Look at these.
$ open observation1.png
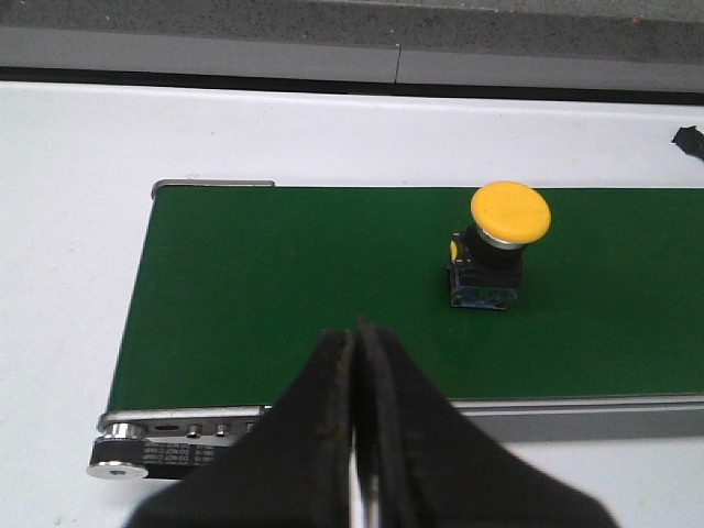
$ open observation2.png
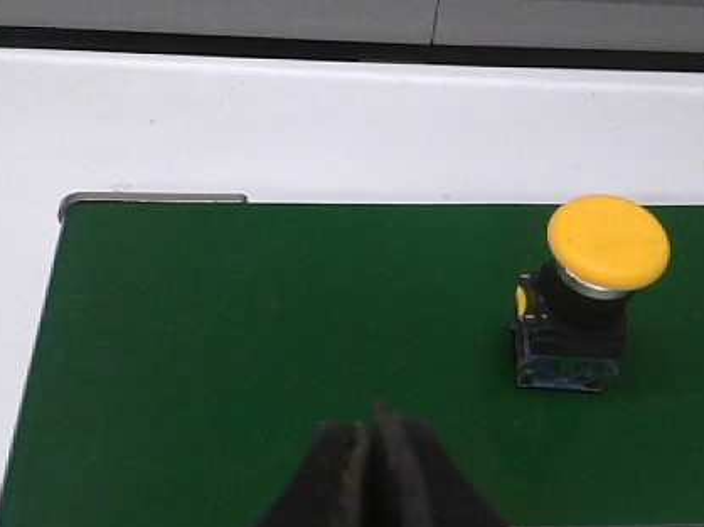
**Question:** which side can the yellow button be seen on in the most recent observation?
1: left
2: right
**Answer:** 2

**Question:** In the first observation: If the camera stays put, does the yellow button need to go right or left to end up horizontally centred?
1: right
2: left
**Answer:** 2

